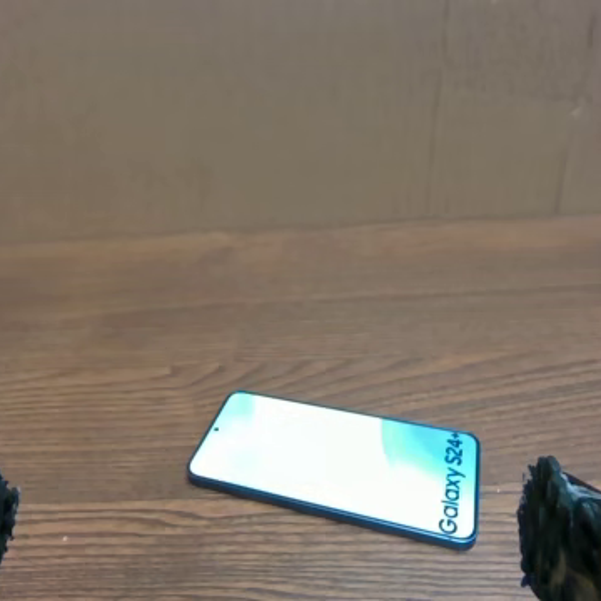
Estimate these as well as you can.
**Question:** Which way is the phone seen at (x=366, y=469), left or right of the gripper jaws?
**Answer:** right

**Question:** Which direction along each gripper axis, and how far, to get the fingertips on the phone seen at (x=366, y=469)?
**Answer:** right by 2.0 inches, then down by 5.6 inches, then forward by 6.2 inches

